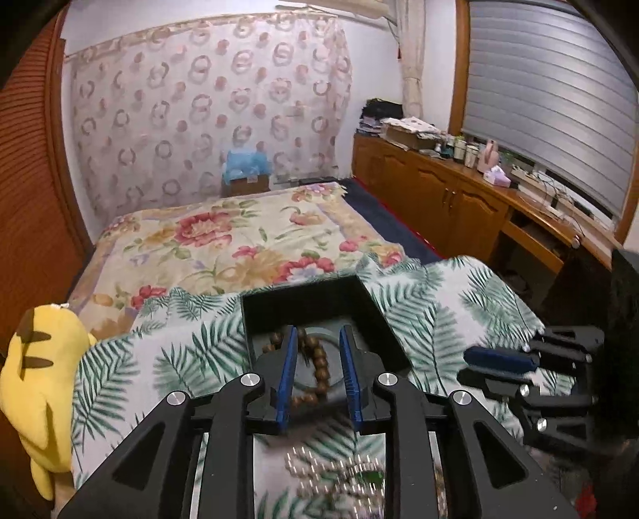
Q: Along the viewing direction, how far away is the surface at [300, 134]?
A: approximately 5.9 ft
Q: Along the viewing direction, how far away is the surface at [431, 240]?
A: approximately 5.0 ft
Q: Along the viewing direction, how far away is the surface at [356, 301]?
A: approximately 0.9 ft
